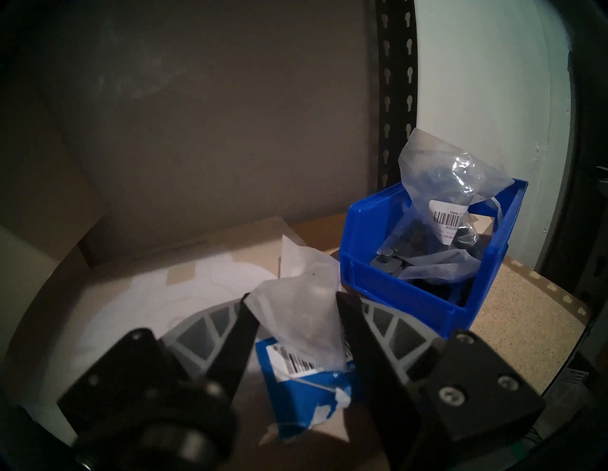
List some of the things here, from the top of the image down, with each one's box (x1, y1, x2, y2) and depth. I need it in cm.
1. black plastic part: [375, 0, 418, 191]; 25.6 cm
2. clear plastic bag: [378, 129, 514, 284]; 17.2 cm
3. blue plastic bin: [340, 180, 528, 338]; 19.3 cm

